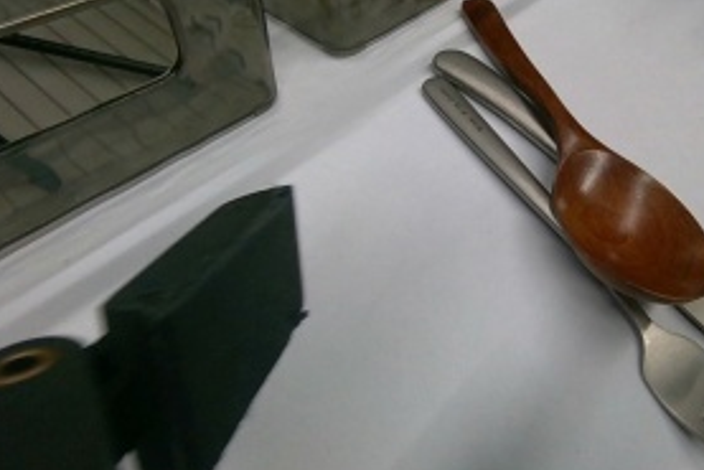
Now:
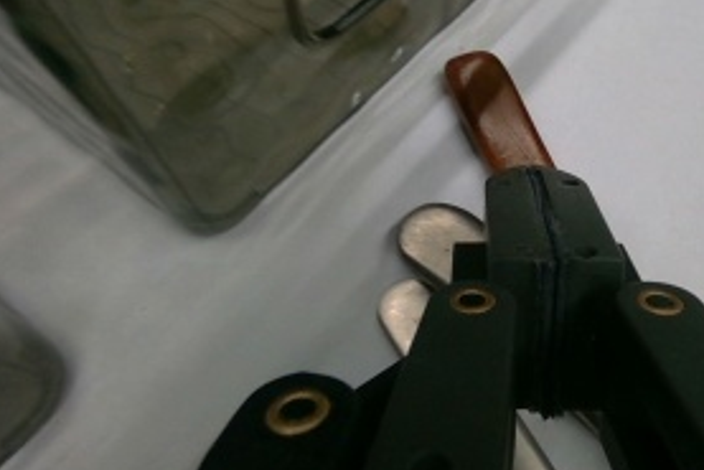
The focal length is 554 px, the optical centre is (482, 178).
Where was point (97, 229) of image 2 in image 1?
[286, 51]
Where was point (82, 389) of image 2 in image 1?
[282, 102]
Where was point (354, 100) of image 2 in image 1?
[414, 11]
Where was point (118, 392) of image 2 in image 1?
[298, 105]
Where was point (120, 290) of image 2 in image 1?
[298, 73]
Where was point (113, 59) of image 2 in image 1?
out of view
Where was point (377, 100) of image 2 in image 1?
[425, 17]
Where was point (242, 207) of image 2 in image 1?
[358, 45]
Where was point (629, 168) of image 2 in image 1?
[558, 53]
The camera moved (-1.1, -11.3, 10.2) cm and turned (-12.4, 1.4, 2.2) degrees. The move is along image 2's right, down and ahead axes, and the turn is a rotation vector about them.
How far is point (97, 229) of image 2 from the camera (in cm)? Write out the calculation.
Same point in image 1: (286, 51)
Lens distortion: small
With the camera's turn undone = (286, 51) rotated by (12.4, -1.4, -2.2) degrees = (247, -77)
Parallax in y = -77 - 229 = -306 px
Pixels from centre = -77 - 178 = -255 px
Depth = (focal length × move down - pixels from centre × move ahead) / parallax = (554 × (-11.3) - (-255) × 10.2) / (-306) = (-6260.2 - (-2601)) / (-306) = -3659.2 / (-306) = 12.0 cm
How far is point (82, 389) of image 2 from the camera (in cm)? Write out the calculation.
Same point in image 1: (282, 102)
Lens distortion: small
With the camera's turn undone = (282, 102) rotated by (12.4, -1.4, -2.2) degrees = (250, -19)
Parallax in y = -19 - 389 = -408 px
Pixels from centre = -19 - 178 = -197 px
Depth = (focal length × move down - pixels from centre × move ahead) / parallax = (554 × (-11.3) - (-197) × 10.2) / (-408) = (-6260.2 - (-2009.4)) / (-408) = -4250.8 / (-408) = 10.4 cm
